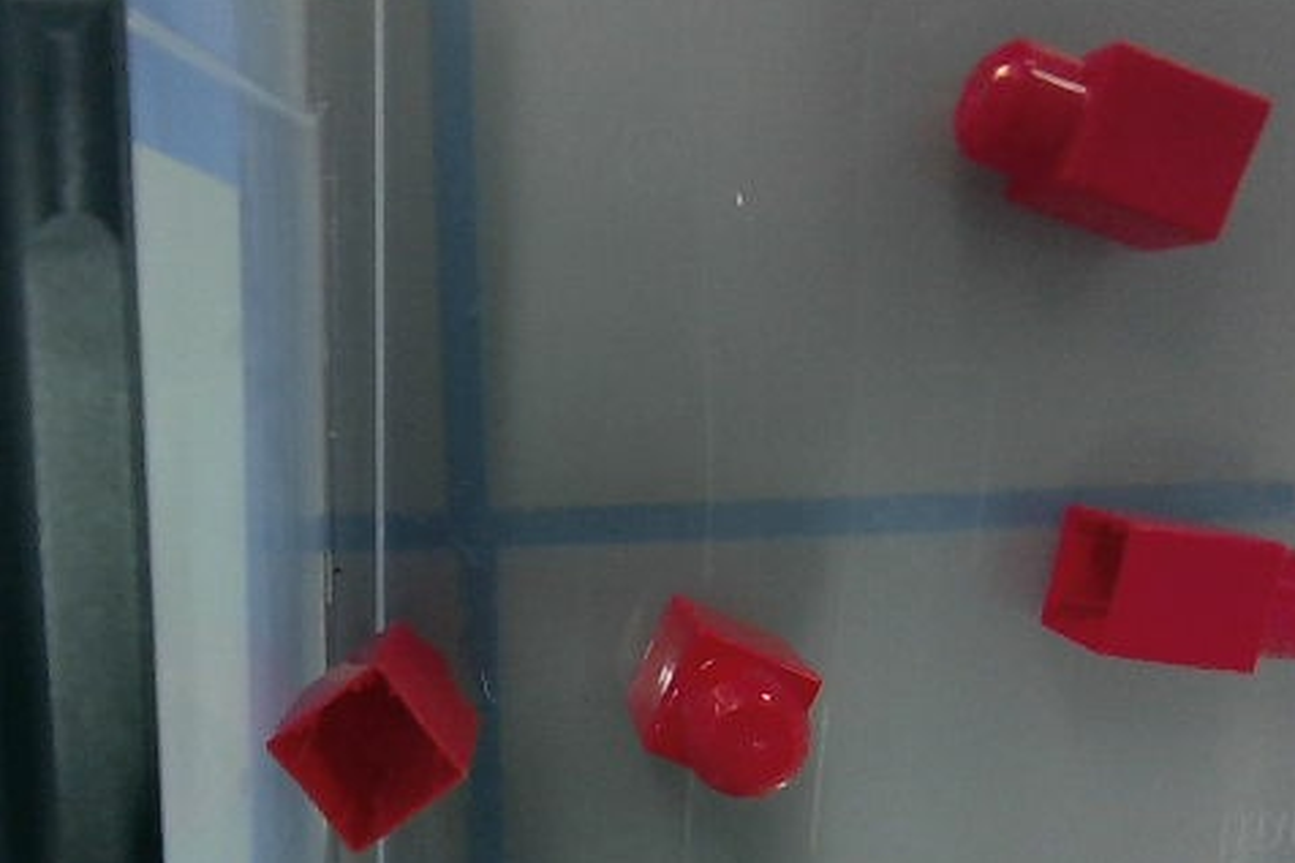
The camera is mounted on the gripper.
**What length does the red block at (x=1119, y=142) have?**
6.0 cm.

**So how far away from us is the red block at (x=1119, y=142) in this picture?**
26.5 cm.

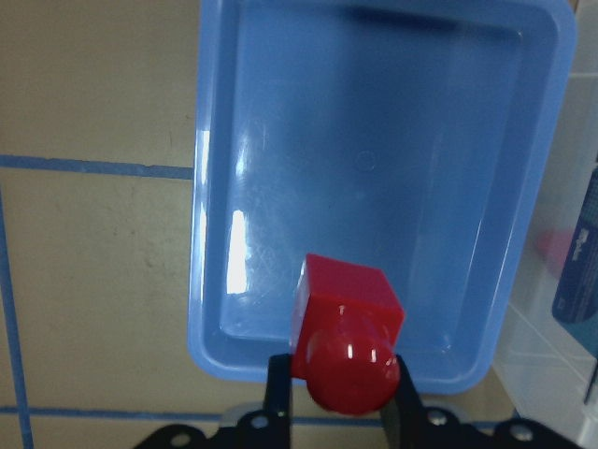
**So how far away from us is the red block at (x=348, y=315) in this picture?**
14.7 cm.

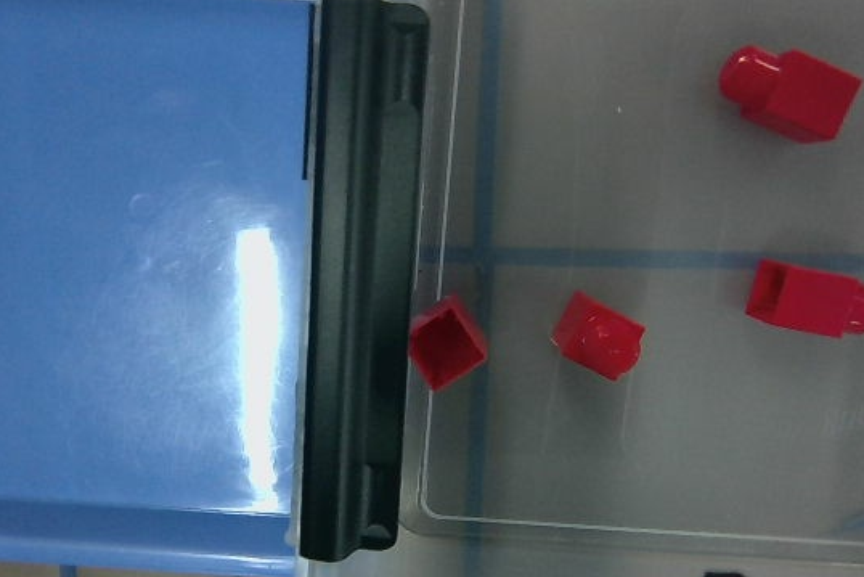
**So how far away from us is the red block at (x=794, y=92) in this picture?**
35.1 cm.

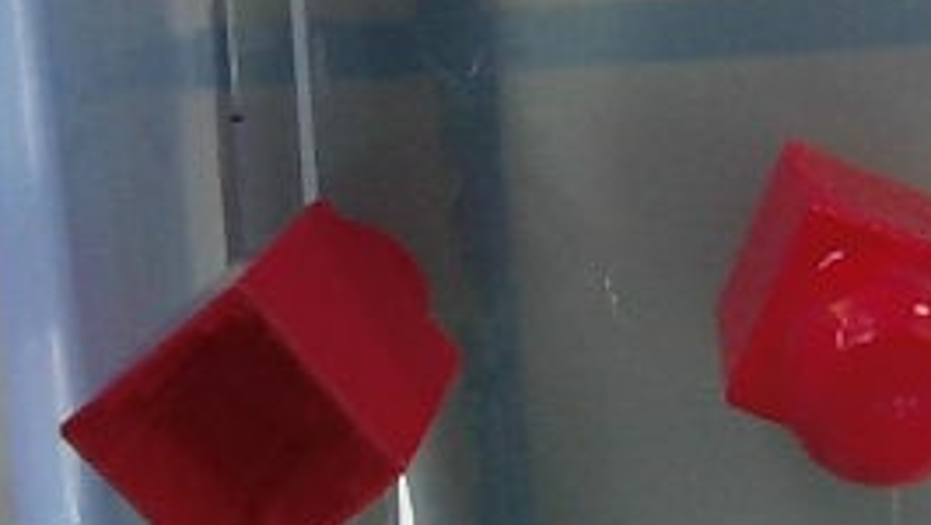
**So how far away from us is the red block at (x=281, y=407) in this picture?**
20.4 cm.

